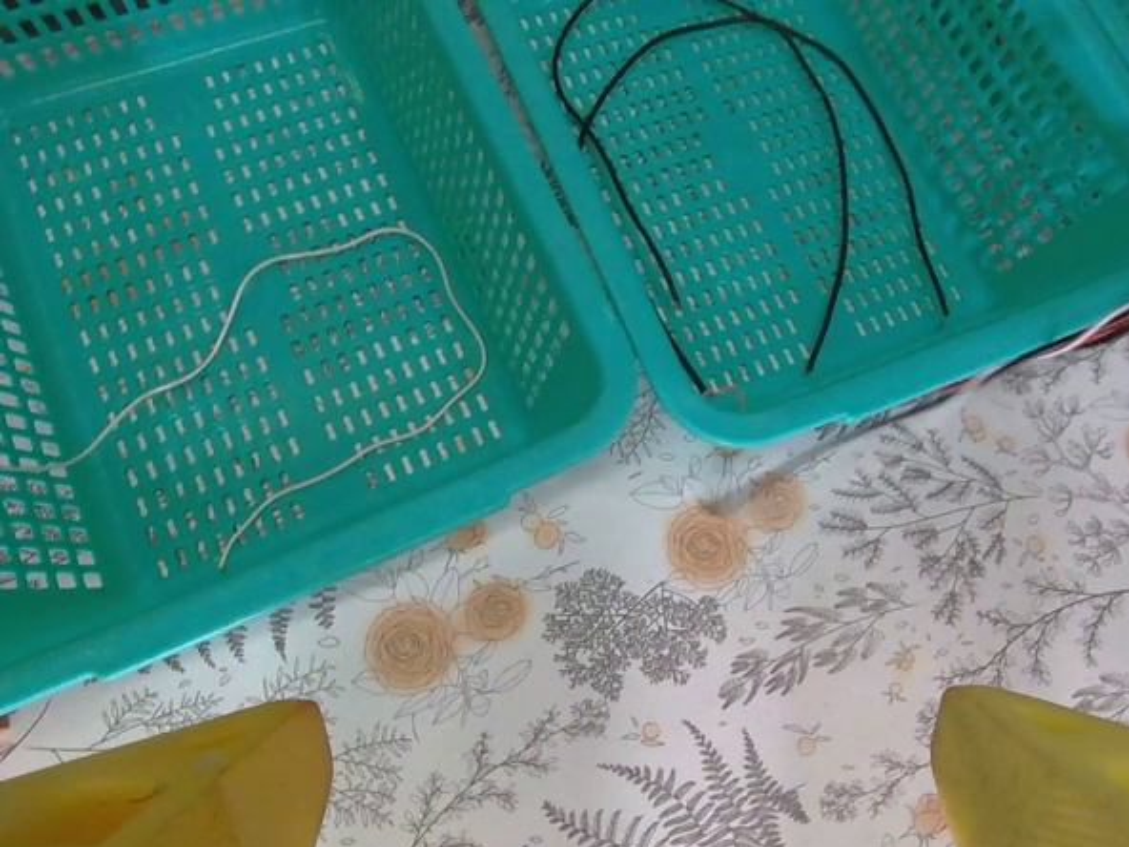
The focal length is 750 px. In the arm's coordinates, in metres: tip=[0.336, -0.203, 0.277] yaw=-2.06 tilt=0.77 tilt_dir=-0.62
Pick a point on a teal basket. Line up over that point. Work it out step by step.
Teal basket: at (193, 142)
Spot straight below the gripper: (560, 707)
Gap right in the image ≈ -0.195 m
Gap up in the image ≈ 0.284 m
Image right, in the arm's axes = (cos(yaw), sin(yaw)) = (cos(-2.06), sin(-2.06)) = (-0.470, -0.883)
Image up, in the arm's axes = (-sin(yaw), cos(yaw)) = (0.883, -0.470)
Move = gap right * image right + gap up * image up = -0.195 * (-0.470, -0.883) + 0.284 * (0.883, -0.470) = (0.342, 0.039) m
New position = tip + move = (0.336, -0.203) + (0.342, 0.039) = (0.678, -0.164) m
Distance to move = sqrt(0.342^2 + 0.039^2) = 0.344 m
Already lined up (within 0.02 m)? 0.344 >= 0.02, so no
